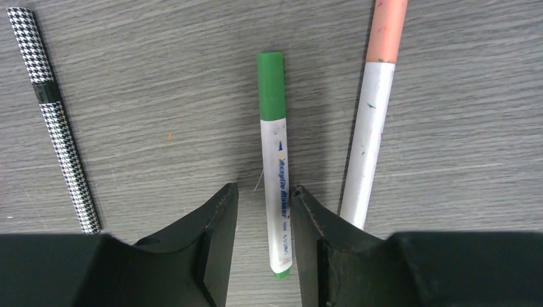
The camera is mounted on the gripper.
[request] Tell me the sideways offset of the slim dark grey pen near (x=21, y=17) relative to the end effector. Answer in a sentence.
[reply] The left/right displacement of the slim dark grey pen near (x=21, y=17) relative to the tool tip is 12 cm to the left.
[request] How far ahead of your fingertips is the slim dark grey pen near (x=21, y=17), counting only the way the gripper faces? Answer in a sentence.
[reply] In the pointing direction, the distance still to close between the jaws and the slim dark grey pen near (x=21, y=17) is 6 cm.
[request] Does the teal-tipped white pen near (x=270, y=59) lie closer than 13 cm to the tips of the claw? Return a boolean.
[reply] true
